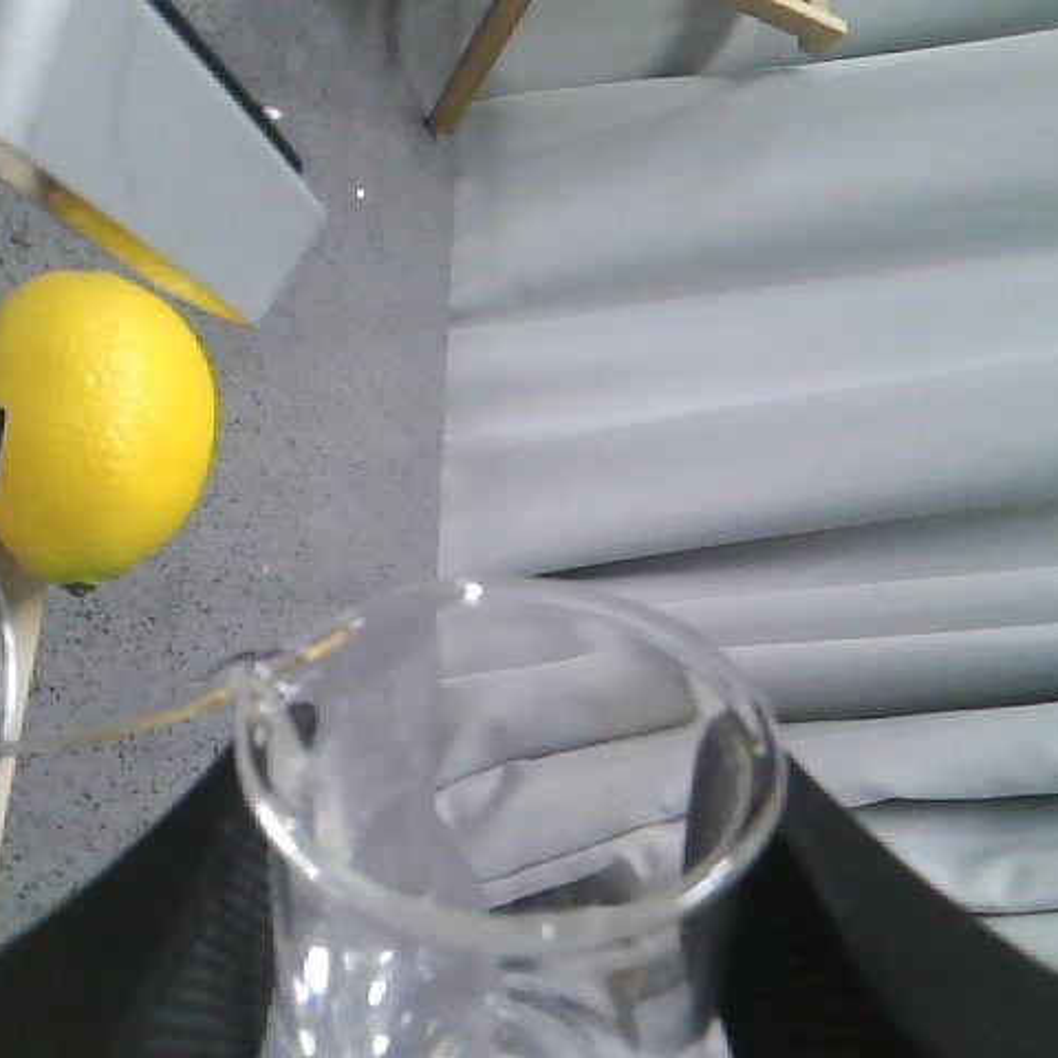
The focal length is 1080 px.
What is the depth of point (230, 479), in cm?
44.7
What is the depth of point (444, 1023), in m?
0.088
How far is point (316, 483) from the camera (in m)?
0.516
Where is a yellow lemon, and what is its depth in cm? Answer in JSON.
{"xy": [98, 373], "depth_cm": 27.3}
